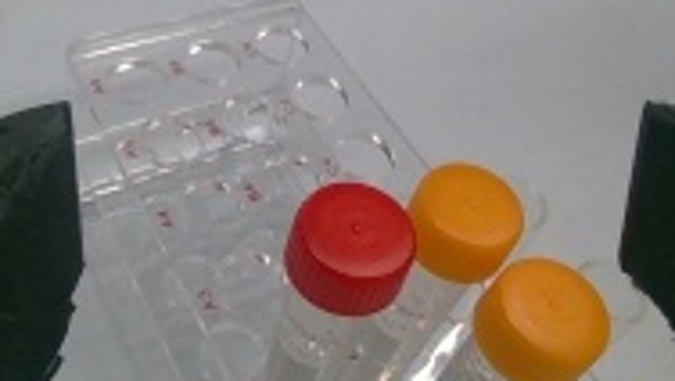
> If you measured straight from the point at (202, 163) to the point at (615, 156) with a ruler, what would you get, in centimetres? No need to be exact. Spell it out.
twenty-one centimetres
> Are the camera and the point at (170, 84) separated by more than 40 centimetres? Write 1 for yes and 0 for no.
0
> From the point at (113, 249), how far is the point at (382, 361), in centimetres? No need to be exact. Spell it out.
twelve centimetres
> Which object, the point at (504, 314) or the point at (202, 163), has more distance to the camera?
the point at (202, 163)
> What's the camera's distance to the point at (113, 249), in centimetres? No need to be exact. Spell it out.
twenty-six centimetres
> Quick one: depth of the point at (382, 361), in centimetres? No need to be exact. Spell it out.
eighteen centimetres
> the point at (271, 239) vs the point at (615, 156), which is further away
the point at (615, 156)
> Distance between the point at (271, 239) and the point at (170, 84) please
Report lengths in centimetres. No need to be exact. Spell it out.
six centimetres
